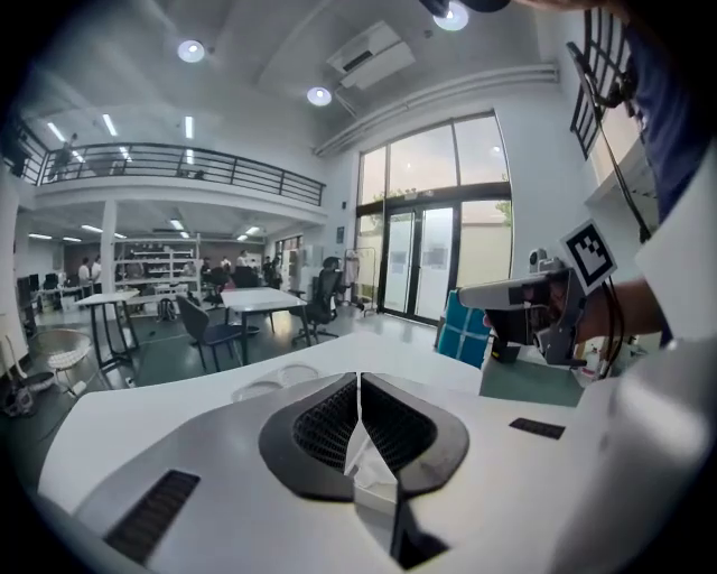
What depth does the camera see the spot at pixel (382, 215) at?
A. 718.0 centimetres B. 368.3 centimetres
B

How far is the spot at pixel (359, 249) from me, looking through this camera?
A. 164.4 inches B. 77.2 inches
A

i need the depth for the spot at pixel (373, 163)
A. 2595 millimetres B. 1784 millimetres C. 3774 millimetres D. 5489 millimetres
C

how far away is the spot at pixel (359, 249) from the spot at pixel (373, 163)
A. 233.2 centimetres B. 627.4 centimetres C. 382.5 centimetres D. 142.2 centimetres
A

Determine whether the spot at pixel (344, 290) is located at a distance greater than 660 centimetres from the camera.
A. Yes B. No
B

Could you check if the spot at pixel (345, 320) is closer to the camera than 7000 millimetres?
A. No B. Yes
B

